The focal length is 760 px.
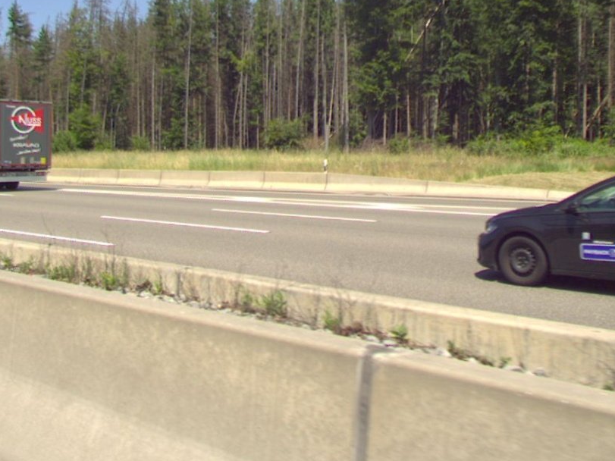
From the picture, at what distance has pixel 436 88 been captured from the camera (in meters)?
67.7

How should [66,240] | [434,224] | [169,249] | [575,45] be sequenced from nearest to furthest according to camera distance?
[169,249] → [66,240] → [434,224] → [575,45]

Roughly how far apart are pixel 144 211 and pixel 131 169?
26.3 meters

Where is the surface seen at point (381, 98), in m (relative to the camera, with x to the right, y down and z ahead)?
(6.24, -10.76, 62.91)

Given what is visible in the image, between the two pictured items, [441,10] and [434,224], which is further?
[441,10]

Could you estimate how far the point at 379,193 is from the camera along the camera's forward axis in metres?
31.6

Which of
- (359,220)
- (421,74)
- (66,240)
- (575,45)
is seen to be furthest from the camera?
(421,74)

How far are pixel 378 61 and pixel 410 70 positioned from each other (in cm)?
286

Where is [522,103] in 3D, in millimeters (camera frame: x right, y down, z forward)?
(16559, -9489, 57678)

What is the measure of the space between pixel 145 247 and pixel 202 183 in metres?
24.5

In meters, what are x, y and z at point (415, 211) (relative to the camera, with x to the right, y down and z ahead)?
(3.16, -0.57, 22.50)

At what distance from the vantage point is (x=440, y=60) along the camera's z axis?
67872mm

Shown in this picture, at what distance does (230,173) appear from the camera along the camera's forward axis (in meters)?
42.2

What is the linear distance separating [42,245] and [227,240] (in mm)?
3328

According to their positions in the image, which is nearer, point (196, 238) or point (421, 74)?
point (196, 238)

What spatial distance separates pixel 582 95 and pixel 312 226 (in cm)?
6064

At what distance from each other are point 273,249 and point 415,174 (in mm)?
23878

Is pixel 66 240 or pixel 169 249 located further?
pixel 66 240

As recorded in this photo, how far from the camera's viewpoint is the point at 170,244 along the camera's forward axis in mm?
13685

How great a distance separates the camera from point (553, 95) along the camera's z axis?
2566 inches

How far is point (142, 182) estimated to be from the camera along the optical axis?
40.2 meters

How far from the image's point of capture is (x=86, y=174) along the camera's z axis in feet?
142

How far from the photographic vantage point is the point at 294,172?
131ft
